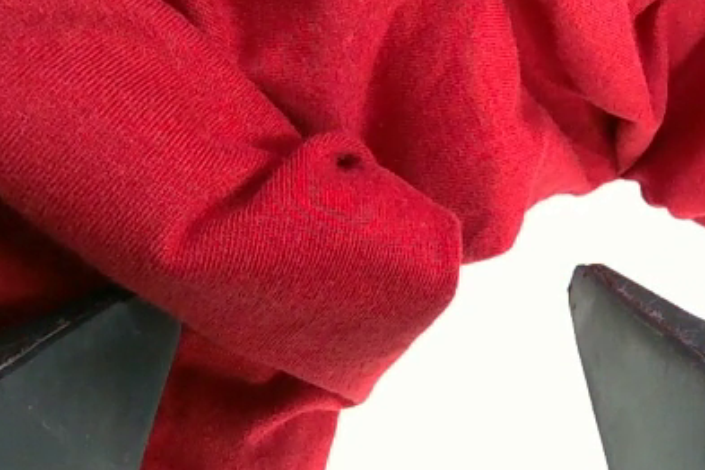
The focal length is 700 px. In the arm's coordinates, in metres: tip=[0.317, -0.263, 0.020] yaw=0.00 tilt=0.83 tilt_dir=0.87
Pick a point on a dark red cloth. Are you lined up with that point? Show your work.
Dark red cloth: at (241, 38)
Going straight down, the gripper lands at: (365, 276)
Offset right in the picture ~ -0.025 m
Offset up in the picture ~ 0.050 m
Picture right, in the arm's axes = (cos(yaw), sin(yaw)) = (cos(0.00), sin(0.00)) = (1.000, 0.000)
Picture up, in the arm's axes = (-sin(yaw), cos(yaw)) = (0.000, 1.000)
Move = offset right * picture right + offset up * picture up = -0.025 * (1.000, 0.000) + 0.050 * (0.000, 1.000) = (-0.025, 0.050) m
Target = tip + move = (0.317, -0.263) + (-0.025, 0.050) = (0.292, -0.213) m
Length of the move = sqrt((-0.025)**2 + 0.050**2) = 0.056 m
Lined up (within 0.02 m)? 0.056 >= 0.02, so no
